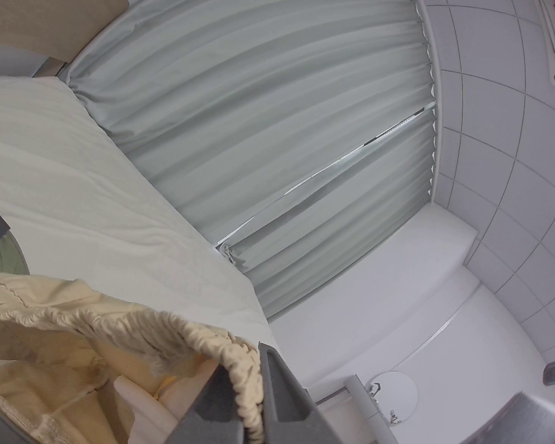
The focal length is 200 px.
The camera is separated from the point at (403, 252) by 220.7 centimeters.
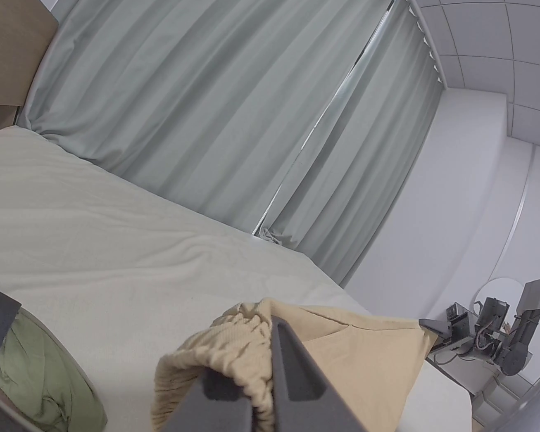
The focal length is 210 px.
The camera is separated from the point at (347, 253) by 200.5 centimeters.
